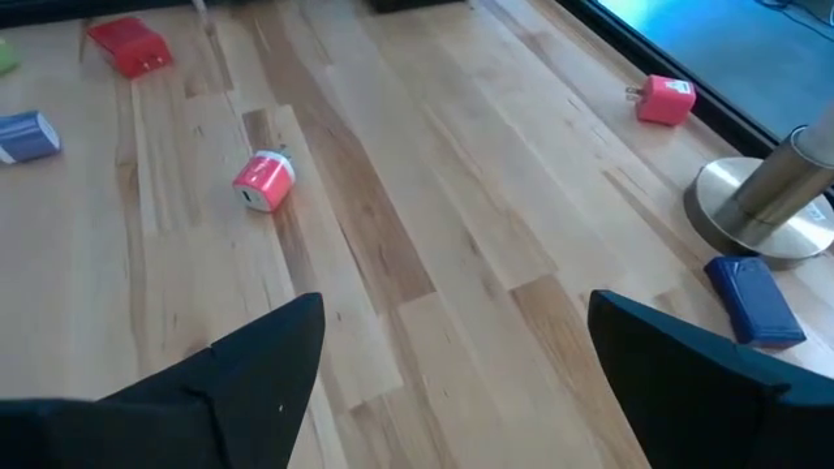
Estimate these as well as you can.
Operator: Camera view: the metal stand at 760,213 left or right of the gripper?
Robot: Right.
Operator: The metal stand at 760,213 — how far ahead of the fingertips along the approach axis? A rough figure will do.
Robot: 20 cm.
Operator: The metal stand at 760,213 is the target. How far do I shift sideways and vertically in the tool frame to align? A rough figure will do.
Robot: Right: 23 cm and down: 4 cm.
